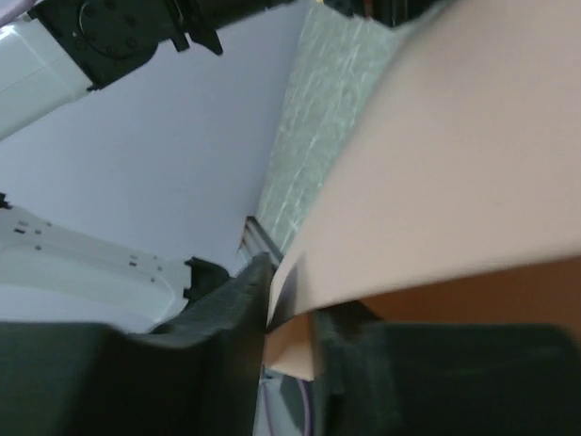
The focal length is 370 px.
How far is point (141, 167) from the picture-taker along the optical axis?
0.678 meters

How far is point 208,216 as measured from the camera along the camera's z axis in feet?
2.438

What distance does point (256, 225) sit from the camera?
71.4 centimetres

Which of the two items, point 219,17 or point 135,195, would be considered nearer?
point 219,17

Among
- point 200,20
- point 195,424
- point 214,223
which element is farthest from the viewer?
point 214,223

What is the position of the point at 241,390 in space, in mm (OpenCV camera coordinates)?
(-12, 41, 89)

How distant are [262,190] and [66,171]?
34.1cm

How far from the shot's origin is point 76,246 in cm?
38.1

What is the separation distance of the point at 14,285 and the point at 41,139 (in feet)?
1.166

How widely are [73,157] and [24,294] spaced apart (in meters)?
0.263

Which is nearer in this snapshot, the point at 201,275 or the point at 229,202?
the point at 201,275

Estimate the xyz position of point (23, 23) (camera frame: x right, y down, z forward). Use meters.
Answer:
(-0.166, -0.121, 0.232)

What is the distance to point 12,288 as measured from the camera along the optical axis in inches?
25.99

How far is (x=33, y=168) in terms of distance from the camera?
627mm

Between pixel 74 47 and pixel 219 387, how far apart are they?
25.9 centimetres

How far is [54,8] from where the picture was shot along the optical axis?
22.8 centimetres

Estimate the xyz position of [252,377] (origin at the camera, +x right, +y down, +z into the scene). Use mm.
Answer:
(-11, 46, 107)

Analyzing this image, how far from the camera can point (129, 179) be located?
679mm

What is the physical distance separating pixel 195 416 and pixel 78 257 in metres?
0.368

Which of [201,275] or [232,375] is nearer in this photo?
[232,375]

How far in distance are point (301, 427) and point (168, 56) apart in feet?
1.950

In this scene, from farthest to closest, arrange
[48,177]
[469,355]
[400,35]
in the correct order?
1. [48,177]
2. [400,35]
3. [469,355]

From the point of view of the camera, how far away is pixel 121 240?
0.711 meters
